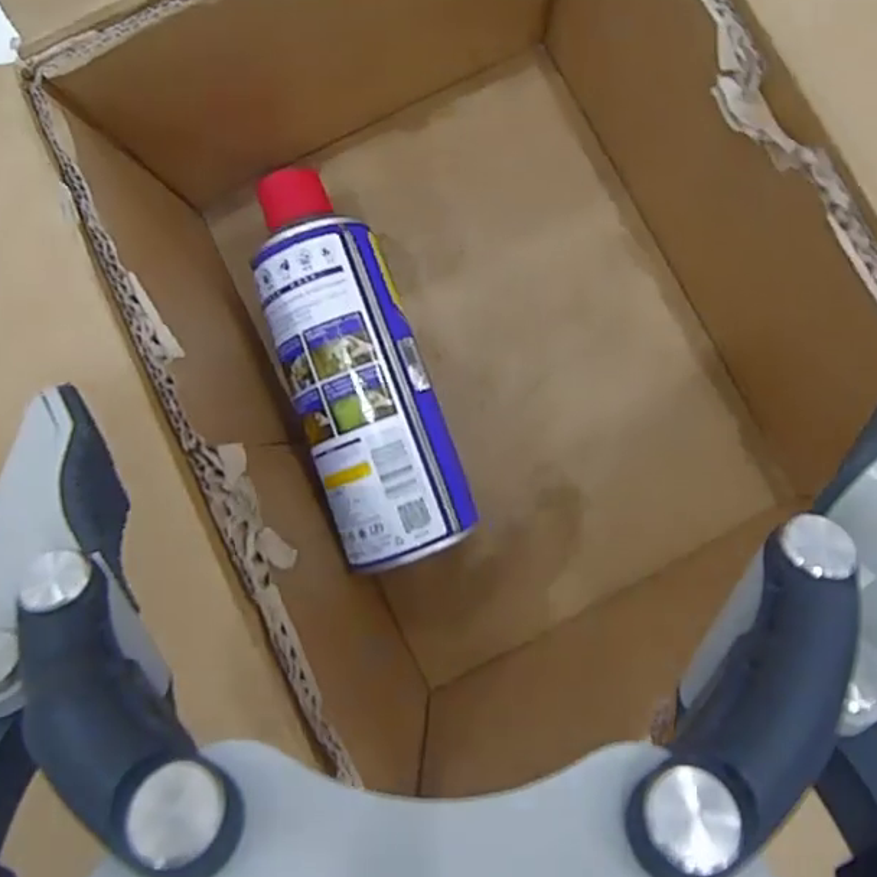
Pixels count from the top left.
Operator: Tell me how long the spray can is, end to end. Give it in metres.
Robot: The true length of the spray can, not its pixel size, is 0.192 meters.
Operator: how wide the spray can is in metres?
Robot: From the image, the width of the spray can is estimated at 0.061 meters.
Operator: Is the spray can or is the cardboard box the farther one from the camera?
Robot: Comparing the cardboard box and the spray can, the more distant object is the spray can.
